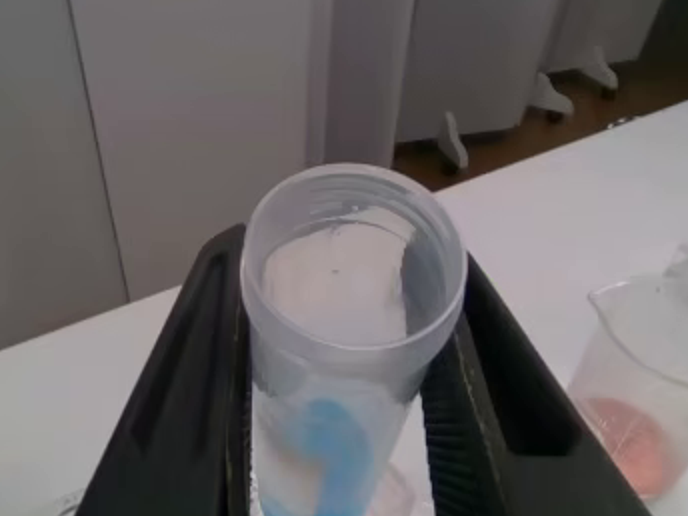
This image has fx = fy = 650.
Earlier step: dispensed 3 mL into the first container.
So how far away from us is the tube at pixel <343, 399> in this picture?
About 98 millimeters.
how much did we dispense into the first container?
3 mL
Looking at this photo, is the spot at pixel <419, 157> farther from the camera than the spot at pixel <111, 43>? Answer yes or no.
Yes.
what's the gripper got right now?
It's holding a translucent, open-topped plastic container between its black fingers.
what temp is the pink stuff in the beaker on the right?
Can't tell its temperature from a photo.
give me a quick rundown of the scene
A black gripper is over a white table with a translucent container that shows some blue on its lower part. A clear beaker with something pink in it is on the right. Behind the table are light grey panels, and a brown floor shows at the upper right.
